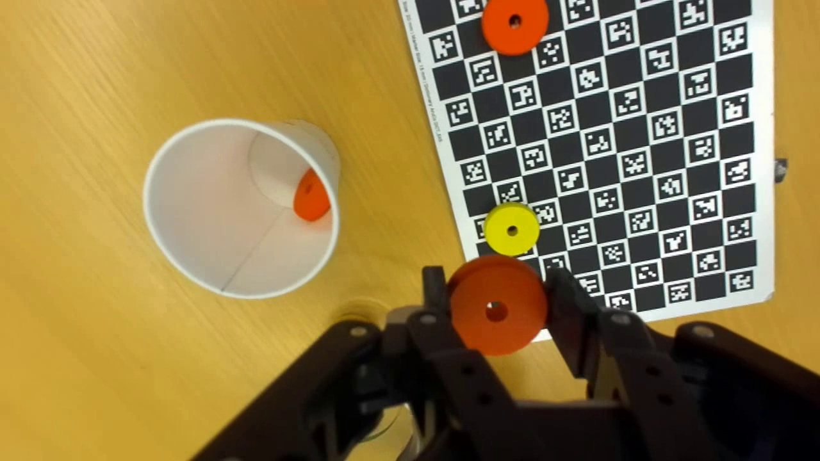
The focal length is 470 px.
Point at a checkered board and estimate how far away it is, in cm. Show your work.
Location: (607, 129)
Endpoints: (440, 160), (772, 160)
Span in pixels = 772 - 440 = 332 px
Actual span ≈ 20.6 cm
Depth = focal length · actual span / span in pixels = 470 · 20.6 / 332 = 29.2 cm
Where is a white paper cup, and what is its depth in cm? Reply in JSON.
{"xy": [232, 164], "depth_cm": 28.8}
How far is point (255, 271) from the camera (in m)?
0.25
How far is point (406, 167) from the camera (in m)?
0.32
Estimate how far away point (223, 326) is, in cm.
36.5
